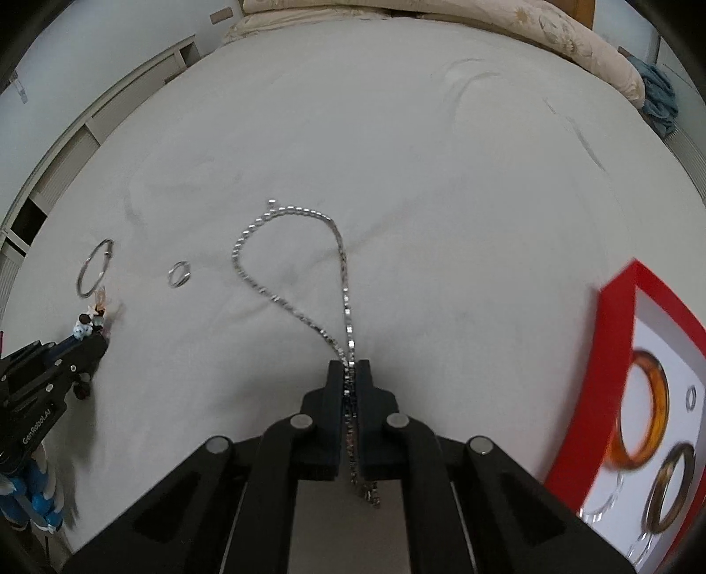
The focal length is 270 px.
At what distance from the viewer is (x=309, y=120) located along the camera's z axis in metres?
0.22

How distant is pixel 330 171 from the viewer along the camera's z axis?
7.21 inches

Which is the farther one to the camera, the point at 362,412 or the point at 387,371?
the point at 387,371

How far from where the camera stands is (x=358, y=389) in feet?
0.33

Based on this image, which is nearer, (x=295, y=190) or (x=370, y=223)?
(x=370, y=223)

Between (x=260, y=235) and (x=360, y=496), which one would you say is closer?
(x=360, y=496)

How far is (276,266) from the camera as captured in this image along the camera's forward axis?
0.503 feet

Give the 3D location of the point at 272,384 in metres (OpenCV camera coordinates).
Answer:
(-0.038, 0.043, 0.125)

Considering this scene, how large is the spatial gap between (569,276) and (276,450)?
0.590ft

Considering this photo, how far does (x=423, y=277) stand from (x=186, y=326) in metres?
0.14

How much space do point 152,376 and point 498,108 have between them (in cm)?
39.8

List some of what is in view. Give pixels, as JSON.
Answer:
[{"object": "amber bangle", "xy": [644, 413]}, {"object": "silver chain necklace", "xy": [282, 265]}]

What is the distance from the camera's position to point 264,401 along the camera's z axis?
0.12 m

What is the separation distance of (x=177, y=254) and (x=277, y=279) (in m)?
0.09

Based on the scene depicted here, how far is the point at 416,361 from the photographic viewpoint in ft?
0.40

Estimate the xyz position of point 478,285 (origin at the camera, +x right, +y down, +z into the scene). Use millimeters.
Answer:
(69, -6, 134)

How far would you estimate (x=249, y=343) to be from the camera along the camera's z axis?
0.445 feet

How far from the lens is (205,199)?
0.625ft
